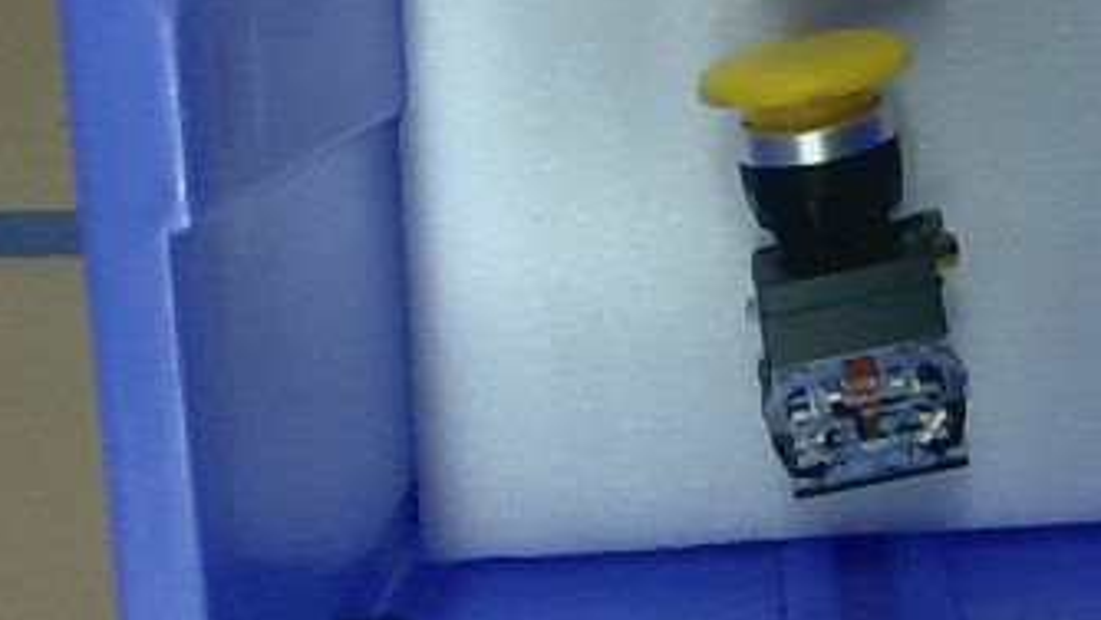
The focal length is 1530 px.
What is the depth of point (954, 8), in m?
0.297
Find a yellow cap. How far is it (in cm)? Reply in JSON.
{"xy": [809, 80], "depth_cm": 26.1}
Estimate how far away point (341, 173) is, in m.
0.258
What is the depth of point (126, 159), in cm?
18.9
